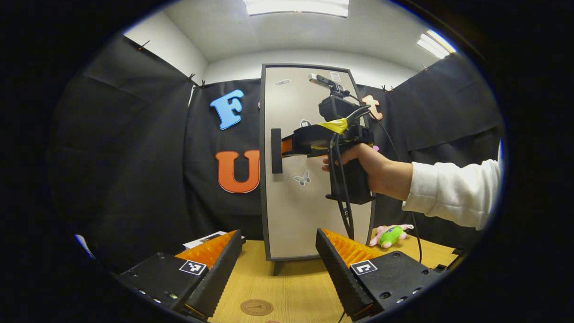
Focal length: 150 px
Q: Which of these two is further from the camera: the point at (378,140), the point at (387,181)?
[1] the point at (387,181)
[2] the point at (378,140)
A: [2] the point at (378,140)
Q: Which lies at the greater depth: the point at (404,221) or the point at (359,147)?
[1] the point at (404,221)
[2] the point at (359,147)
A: [1] the point at (404,221)
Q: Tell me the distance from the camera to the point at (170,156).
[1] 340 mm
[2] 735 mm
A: [2] 735 mm
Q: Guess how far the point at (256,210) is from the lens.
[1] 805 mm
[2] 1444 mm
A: [1] 805 mm
